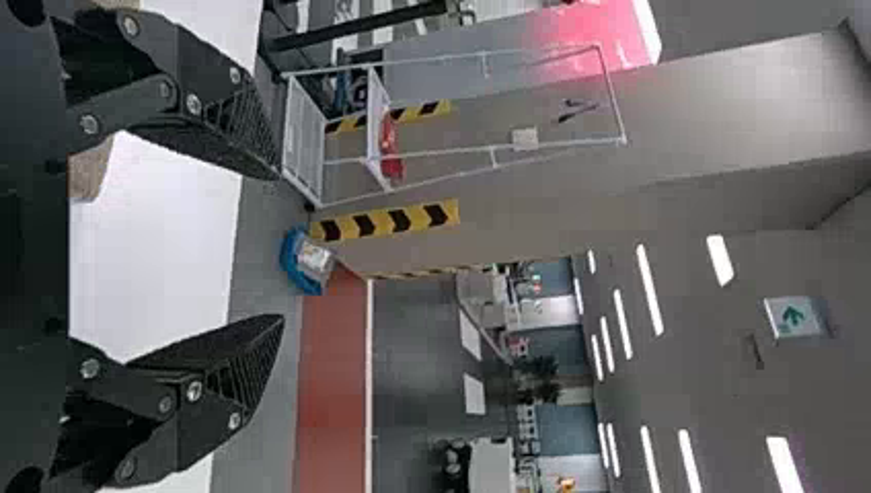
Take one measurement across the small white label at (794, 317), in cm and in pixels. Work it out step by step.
Actual span ≈ 22.2 cm
Opposite edges: (793, 296), (796, 334)
Span in pixels = sqrt((796 - 793)^2 + (334 - 296)^2) = 38 px
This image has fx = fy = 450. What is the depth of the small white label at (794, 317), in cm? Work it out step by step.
Depth = focal length * actual span / span in pixels = 450 * 22.2 / 38 = 262.9 cm
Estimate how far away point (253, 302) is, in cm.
181.0
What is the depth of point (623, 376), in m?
8.782
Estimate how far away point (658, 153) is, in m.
2.036
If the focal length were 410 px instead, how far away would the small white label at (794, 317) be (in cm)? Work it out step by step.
Depth = focal length * actual span / span in pixels = 410 * 22.2 / 38 = 239.5 cm
